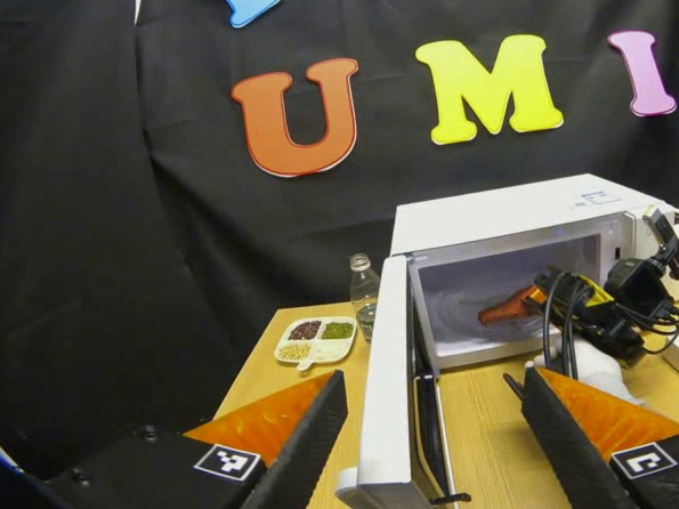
Give the depth of the surface at (385, 175) relative to the camera.
Options: 827 mm | 1691 mm
Answer: 827 mm
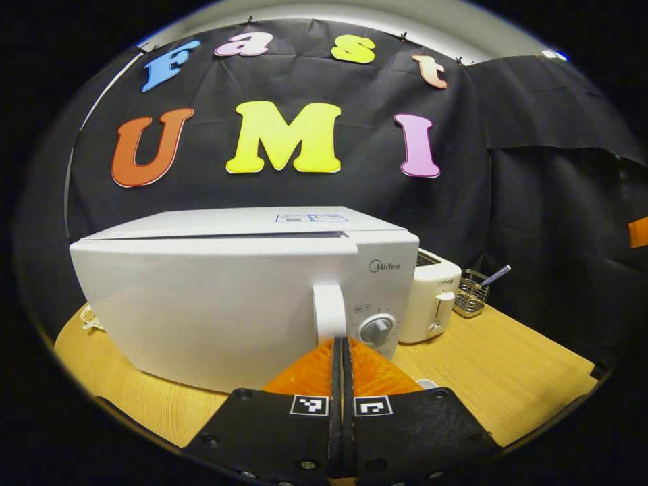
Give the depth of the surface at (472, 156) relative to the camera.
Options: 688 mm | 439 mm
Answer: 688 mm
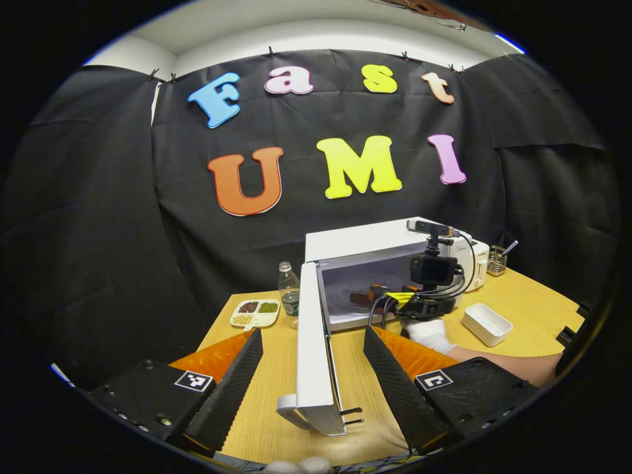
Give the depth of the surface at (291, 339) relative to the camera.
Options: 884 mm | 1579 mm | 495 mm
Answer: 495 mm
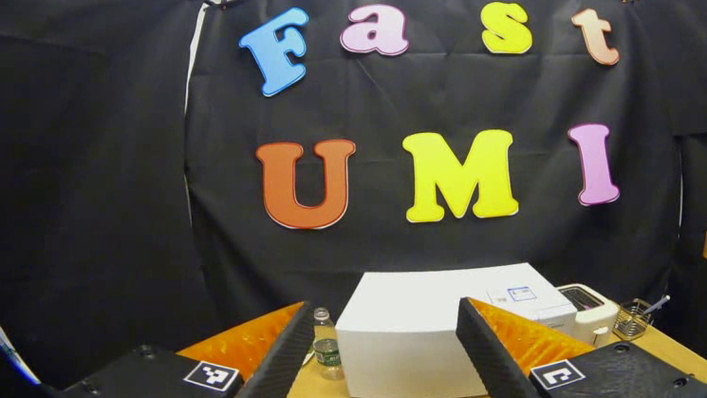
Give the depth of the surface at (200, 135) relative to the camera.
Options: 2715 mm | 4707 mm | 903 mm | 1566 mm
Answer: 903 mm
